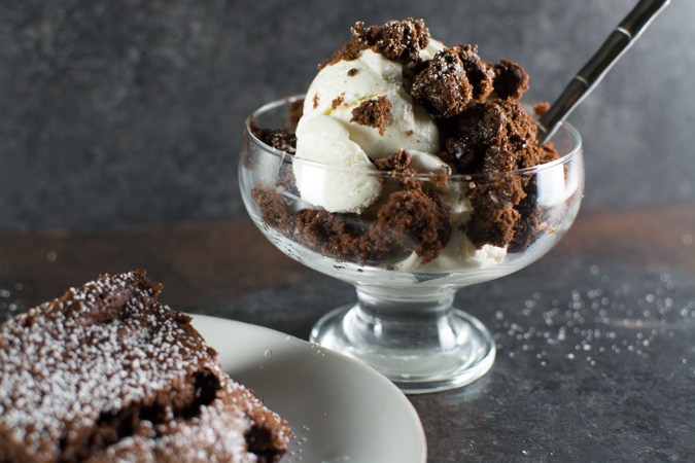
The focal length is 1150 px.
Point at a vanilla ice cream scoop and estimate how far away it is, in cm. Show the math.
Position in the image: (360, 131)
Edges: (313, 203), (432, 40)
Apparent size = sqrt((432 - 313)**2 + (203 - 40)**2) = 202 px
True size ~ 6.2 cm
Distance = focal length * true size / apparent size = 1150 * 6.2 / 202 = 35.3 cm
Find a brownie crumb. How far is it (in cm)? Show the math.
Position in the image: (386, 41)
Edges: (319, 66), (428, 35)
Apparent size = sqrt((428 - 319)**2 + (66 - 35)**2) = 113 px
True size ~ 3.6 cm
Distance = focal length * true size / apparent size = 1150 * 3.6 / 113 = 36.6 cm
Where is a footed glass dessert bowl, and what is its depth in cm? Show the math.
Position in the image: (409, 245)
Edges: (248, 211), (539, 257)
Apparent size = sqrt((539 - 248)**2 + (257 - 211)**2) = 295 px
True size ~ 9.1 cm
Distance = focal length * true size / apparent size = 1150 * 9.1 / 295 = 35.5 cm
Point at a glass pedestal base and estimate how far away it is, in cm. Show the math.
Position in the image: (410, 340)
Edges: (319, 321), (494, 356)
Apparent size = sqrt((494 - 319)**2 + (356 - 321)**2) = 178 px
True size ~ 6.1 cm
Distance = focal length * true size / apparent size = 1150 * 6.1 / 178 = 39.4 cm
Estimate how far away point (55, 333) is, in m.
0.314
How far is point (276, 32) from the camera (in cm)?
50.2
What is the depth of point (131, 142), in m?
0.515
